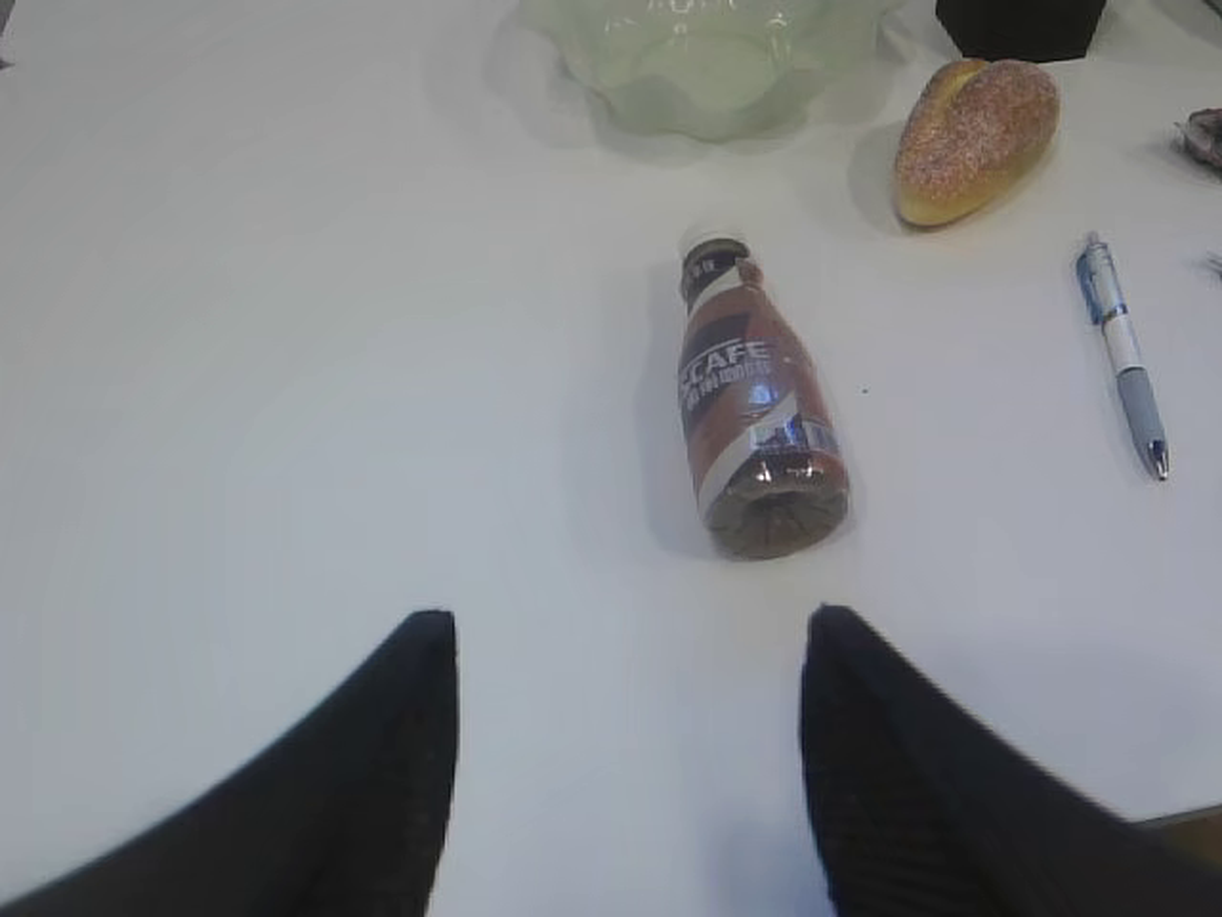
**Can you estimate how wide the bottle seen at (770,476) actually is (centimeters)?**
5.4 cm

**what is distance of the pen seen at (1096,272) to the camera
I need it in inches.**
17.9 in

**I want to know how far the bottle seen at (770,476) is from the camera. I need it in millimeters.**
336 mm

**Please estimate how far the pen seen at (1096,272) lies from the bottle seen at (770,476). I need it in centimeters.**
23.2 cm

